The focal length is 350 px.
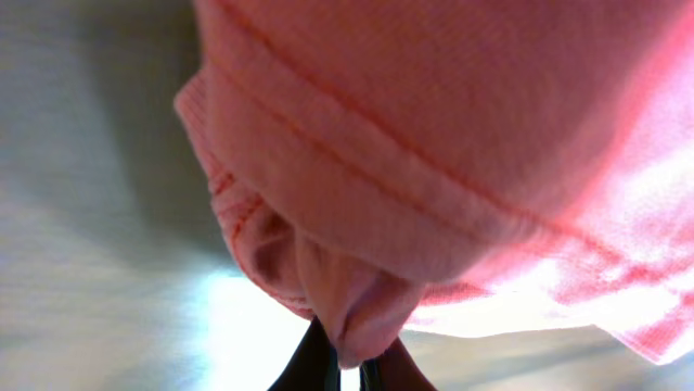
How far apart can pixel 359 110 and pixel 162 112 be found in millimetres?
39

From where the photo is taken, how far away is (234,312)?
9.3 centimetres

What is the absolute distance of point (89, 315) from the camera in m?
0.085

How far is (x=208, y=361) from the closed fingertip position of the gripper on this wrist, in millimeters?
42

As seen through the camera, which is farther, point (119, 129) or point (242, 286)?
point (242, 286)

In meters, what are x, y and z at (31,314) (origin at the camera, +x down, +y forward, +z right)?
(0.028, 0.082, -0.075)

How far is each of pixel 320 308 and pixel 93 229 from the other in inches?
2.02

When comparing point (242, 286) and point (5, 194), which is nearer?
point (5, 194)

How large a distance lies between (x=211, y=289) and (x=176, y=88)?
49mm

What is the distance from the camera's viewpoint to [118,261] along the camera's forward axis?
0.079m

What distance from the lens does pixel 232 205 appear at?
7.7 centimetres

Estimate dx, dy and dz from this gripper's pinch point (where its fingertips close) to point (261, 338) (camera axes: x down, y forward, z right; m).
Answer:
(0.007, 0.005, -0.024)

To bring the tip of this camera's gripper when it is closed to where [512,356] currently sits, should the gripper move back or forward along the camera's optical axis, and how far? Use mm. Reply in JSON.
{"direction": "forward", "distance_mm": 70}

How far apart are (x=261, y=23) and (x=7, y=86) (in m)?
0.044

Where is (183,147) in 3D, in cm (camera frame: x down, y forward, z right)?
(-1.0, 7.0, -3.3)

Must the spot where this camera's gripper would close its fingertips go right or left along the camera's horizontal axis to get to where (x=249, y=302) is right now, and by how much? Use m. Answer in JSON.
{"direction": "left", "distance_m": 0.025}

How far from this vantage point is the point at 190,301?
8.9cm

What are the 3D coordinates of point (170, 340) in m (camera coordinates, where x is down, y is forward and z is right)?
(0.039, 0.094, -0.048)

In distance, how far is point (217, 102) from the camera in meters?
0.068

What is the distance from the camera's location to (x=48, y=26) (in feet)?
0.183

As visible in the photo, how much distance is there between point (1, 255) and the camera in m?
0.073

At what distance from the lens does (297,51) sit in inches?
2.68

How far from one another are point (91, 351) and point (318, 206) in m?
0.072

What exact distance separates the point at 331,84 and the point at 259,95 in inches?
0.57
